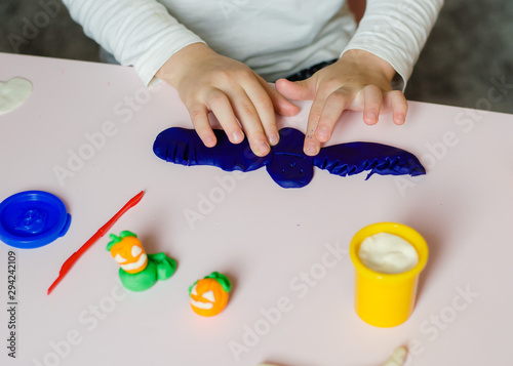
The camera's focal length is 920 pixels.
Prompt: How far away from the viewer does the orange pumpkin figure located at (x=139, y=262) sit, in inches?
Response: 28.6 in

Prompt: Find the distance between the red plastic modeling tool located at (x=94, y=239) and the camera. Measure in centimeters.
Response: 77.3 cm

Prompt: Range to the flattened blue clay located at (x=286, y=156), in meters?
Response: 0.834 m

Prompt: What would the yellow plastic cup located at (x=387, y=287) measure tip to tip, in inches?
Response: 3.1 in

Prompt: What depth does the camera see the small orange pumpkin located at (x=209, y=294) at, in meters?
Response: 0.709 m

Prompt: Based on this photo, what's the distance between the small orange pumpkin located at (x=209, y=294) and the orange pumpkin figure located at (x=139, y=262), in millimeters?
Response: 64 mm

